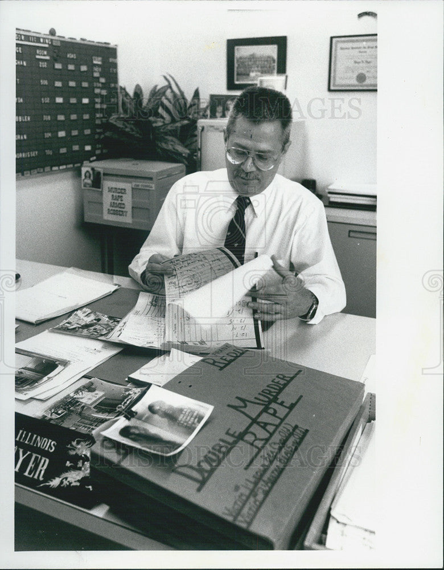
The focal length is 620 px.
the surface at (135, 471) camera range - 814 mm
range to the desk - 1190 mm
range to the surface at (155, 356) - 1111 mm
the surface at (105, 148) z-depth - 1349 mm
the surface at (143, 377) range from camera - 1054 mm
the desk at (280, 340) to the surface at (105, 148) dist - 570 mm
